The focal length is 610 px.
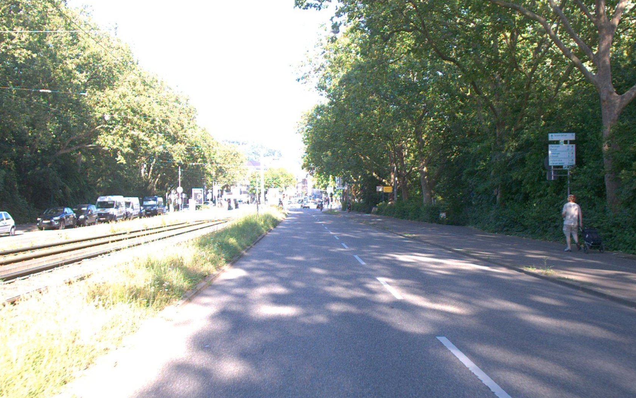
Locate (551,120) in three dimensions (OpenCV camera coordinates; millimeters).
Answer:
(10579, -3405, 27949)

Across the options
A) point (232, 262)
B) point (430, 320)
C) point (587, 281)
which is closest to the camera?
point (430, 320)

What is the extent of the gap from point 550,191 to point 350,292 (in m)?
16.2

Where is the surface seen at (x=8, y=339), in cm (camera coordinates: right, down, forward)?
(-262, 114, 518)

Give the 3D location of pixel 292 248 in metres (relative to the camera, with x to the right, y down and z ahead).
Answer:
(-0.87, 1.61, 20.81)

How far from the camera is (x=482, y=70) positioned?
1117 inches

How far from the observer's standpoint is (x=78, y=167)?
6916 centimetres

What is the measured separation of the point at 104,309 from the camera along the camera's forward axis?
6810 millimetres

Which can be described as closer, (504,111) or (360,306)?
(360,306)

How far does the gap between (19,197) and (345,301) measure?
4897cm

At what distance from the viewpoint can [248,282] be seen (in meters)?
12.0

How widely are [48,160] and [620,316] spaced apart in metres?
52.9

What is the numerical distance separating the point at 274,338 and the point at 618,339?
158 inches

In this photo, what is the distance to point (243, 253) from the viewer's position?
1793 centimetres

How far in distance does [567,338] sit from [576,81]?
2522 cm

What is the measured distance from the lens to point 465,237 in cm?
2582

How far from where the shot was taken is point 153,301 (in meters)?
8.47

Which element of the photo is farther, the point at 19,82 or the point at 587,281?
the point at 19,82

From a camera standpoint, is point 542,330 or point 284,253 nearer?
point 542,330

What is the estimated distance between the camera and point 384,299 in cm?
988

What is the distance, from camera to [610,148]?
19095 millimetres

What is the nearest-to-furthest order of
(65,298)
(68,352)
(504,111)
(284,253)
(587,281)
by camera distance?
(68,352) < (65,298) < (587,281) < (284,253) < (504,111)

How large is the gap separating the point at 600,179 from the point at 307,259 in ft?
37.2
